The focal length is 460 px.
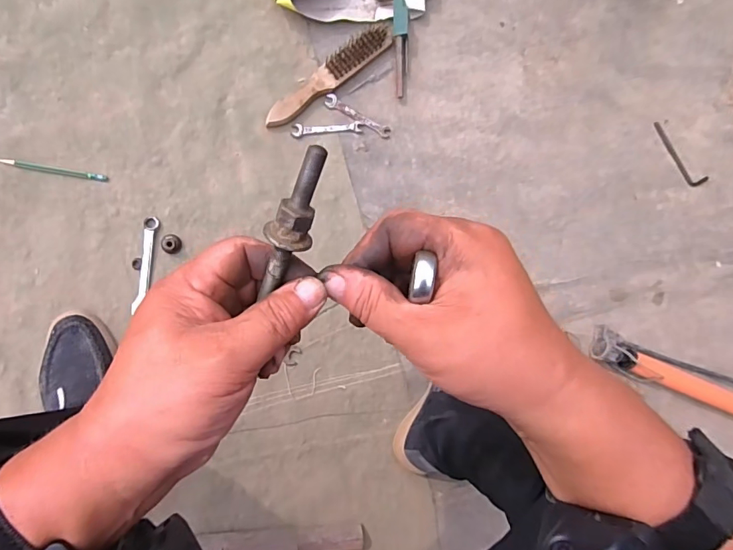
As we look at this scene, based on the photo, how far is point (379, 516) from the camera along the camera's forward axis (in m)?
0.721

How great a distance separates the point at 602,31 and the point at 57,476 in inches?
41.16

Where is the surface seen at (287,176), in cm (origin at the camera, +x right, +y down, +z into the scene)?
(-13.0, -15.7, 72.0)

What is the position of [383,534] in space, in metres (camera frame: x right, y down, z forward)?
(0.022, 0.402, 0.721)

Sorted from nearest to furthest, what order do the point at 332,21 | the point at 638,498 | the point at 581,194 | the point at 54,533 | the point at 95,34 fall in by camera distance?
1. the point at 54,533
2. the point at 638,498
3. the point at 95,34
4. the point at 332,21
5. the point at 581,194

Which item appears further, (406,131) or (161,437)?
(406,131)

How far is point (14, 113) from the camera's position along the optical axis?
2.053 feet

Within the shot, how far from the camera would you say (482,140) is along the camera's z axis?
0.812 meters

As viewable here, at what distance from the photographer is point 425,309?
216mm

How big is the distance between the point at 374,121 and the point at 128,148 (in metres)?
0.394

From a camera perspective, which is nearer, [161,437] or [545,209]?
[161,437]

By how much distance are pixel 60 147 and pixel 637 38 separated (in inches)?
40.28

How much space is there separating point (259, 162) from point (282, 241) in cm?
54.7

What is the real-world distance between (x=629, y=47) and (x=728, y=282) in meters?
0.465

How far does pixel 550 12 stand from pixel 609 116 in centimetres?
21.5

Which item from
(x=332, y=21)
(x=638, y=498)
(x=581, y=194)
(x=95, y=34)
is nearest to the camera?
(x=638, y=498)

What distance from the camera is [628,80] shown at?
888 millimetres

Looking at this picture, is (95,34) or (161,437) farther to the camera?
(95,34)

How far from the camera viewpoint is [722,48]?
0.938 metres

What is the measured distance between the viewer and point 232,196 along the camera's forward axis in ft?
2.317

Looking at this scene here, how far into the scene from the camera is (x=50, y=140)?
2.085 feet

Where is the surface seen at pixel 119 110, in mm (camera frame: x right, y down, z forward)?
(-384, -254, 664)

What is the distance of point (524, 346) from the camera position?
0.209m
